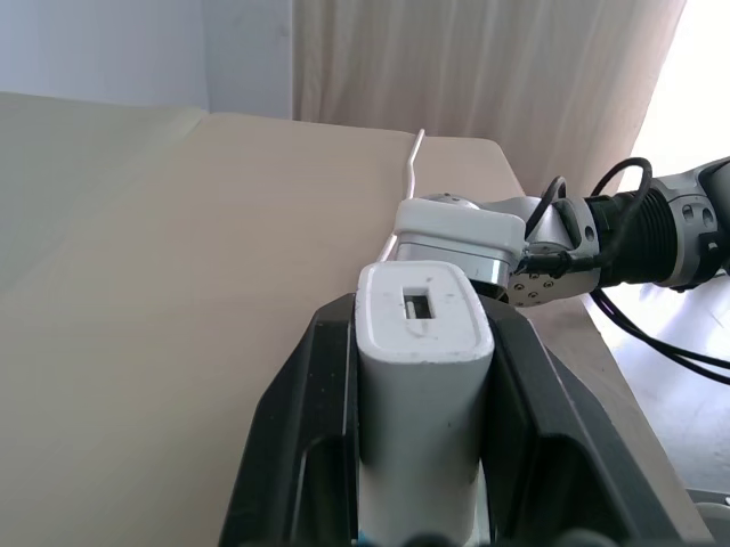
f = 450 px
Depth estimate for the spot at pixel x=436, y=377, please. around 6.6 centimetres
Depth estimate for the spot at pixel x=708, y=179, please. around 25.3 centimetres
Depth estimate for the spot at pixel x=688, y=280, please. around 25.8 centimetres
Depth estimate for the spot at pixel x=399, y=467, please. around 7.4 centimetres
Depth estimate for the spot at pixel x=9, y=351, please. around 27.5 centimetres
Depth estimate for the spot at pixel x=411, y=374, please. around 6.6 centimetres
